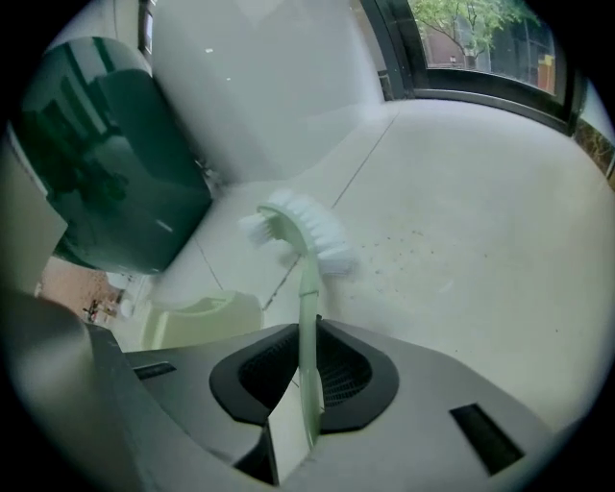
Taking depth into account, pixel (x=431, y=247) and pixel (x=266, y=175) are 0.422 m apart.
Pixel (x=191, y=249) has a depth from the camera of 0.428 m.
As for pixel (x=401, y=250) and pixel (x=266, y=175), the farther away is pixel (x=266, y=175).
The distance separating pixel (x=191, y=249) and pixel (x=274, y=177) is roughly 0.372 m.
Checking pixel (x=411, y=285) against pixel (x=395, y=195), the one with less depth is pixel (x=411, y=285).
